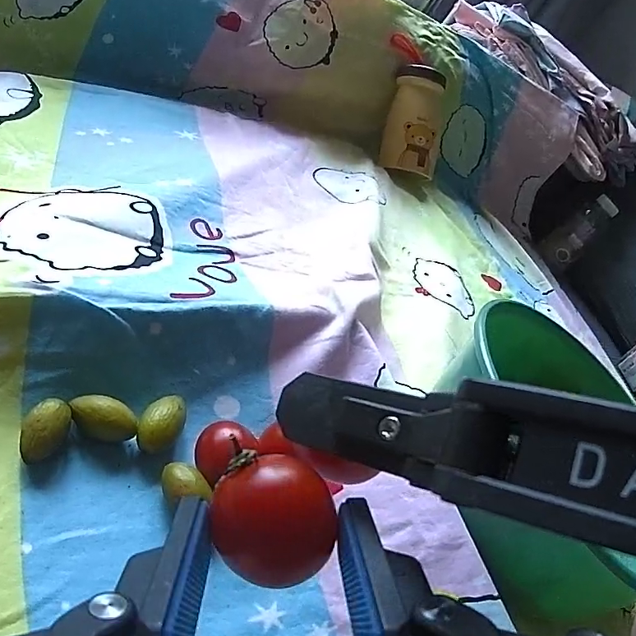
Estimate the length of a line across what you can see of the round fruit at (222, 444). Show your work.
Actual span ≈ 2.6 cm
Edges: (197, 467), (242, 426)
Span in pixels = √((242 - 197)² + (467 - 426)²) = 61 px
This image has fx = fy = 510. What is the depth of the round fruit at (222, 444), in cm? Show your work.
Depth = focal length × actual span / span in pixels = 510 × 2.6 / 61 = 21.7 cm
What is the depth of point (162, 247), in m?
0.280
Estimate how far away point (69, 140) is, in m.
0.319
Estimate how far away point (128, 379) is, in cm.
21.7
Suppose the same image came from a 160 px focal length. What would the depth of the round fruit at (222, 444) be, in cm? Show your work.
Depth = focal length × actual span / span in pixels = 160 × 2.6 / 61 = 6.8 cm
